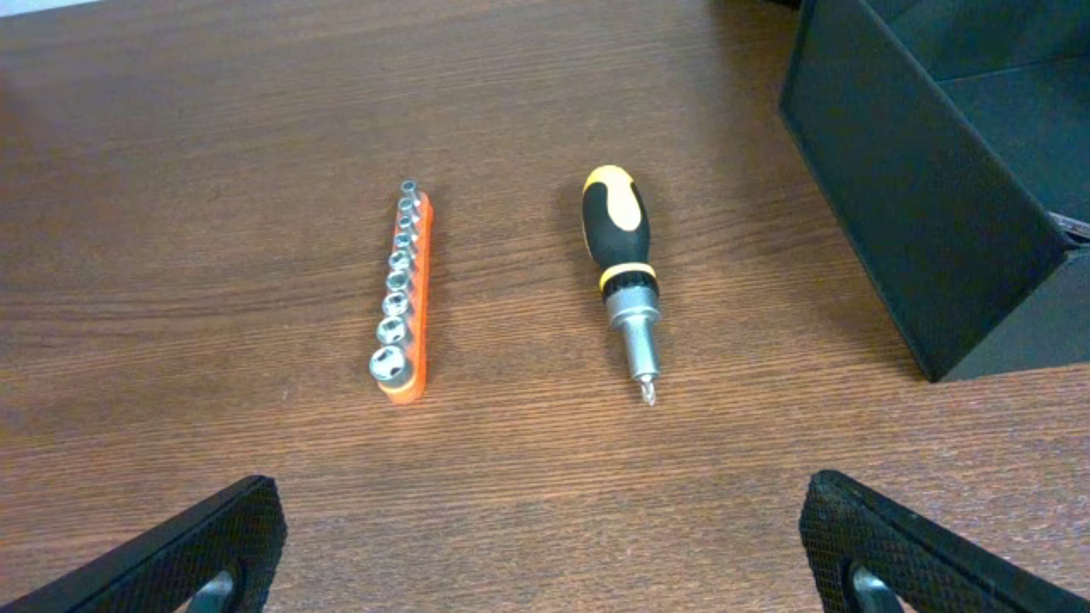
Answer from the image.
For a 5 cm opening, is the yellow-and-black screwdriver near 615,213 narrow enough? yes
